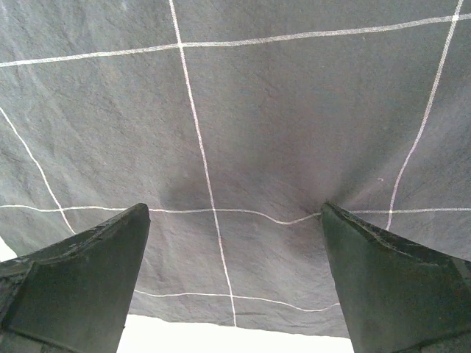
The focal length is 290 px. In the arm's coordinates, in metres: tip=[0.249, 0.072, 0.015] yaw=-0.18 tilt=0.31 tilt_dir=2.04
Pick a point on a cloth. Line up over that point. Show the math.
Cloth: pixel (243, 110)
Where the gripper would land: (237, 199)
Error right in the image ~ 0.003 m
Error up in the image ~ 0.051 m
Image right, in the arm's axes = (cos(yaw), sin(yaw)) = (cos(-0.18), sin(-0.18)) = (0.984, -0.179)
Image up, in the arm's axes = (-sin(yaw), cos(yaw)) = (0.179, 0.984)
Move = error right * image right + error up * image up = 0.003 * (0.984, -0.179) + 0.051 * (0.179, 0.984) = (0.012, 0.050) m
Target = tip + move = (0.249, 0.072) + (0.012, 0.050) = (0.261, 0.122) m
Distance to move = sqrt(0.012**2 + 0.050**2) = 0.051 m
Lined up before the move (within 0.02 m)? 0.051 >= 0.02, so no
